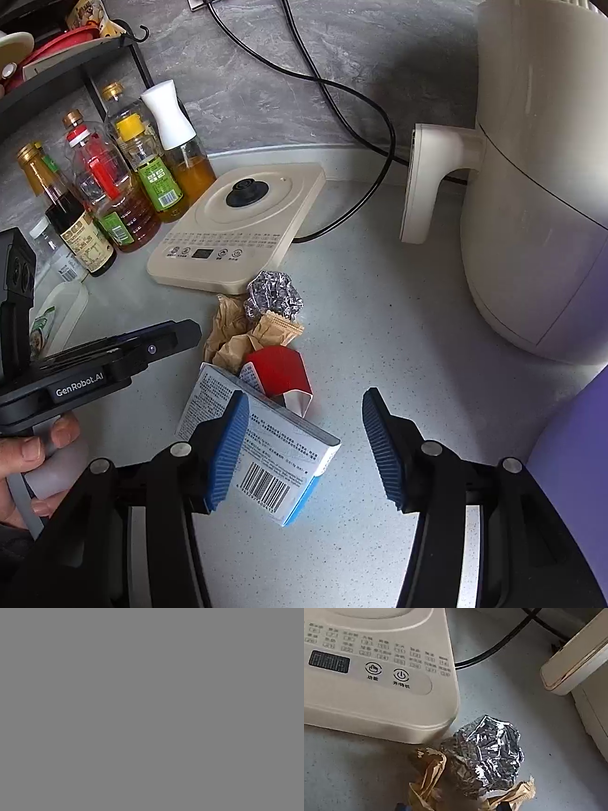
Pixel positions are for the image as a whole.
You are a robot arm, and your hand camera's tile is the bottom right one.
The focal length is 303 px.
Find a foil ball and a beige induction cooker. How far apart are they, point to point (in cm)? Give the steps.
Foil ball: pixel (486, 755), depth: about 17.0 cm
Beige induction cooker: pixel (334, 637), depth: about 17.4 cm
Offset in the image plane: about 11.9 cm
Depth offset = 17.4 - 17.0 = 0.4 cm
Distance = sqrt(offset in the image plane^2 + depth offset^2) = sqrt(11.9^2 + 0.4^2) = 11.9 cm
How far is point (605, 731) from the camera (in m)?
0.282
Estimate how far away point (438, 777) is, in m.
0.159
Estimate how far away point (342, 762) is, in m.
0.162
